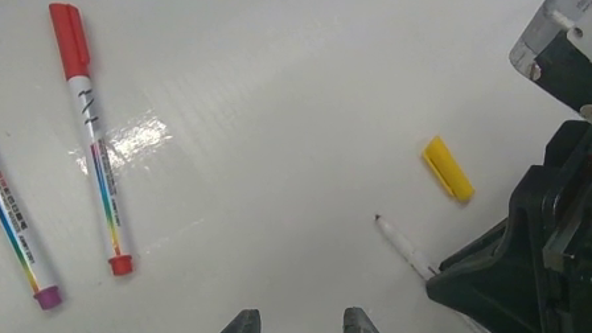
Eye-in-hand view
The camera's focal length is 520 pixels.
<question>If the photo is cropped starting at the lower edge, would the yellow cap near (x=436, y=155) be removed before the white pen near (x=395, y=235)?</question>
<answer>no</answer>
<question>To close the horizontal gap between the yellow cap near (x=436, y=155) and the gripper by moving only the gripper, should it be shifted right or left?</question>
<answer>right</answer>
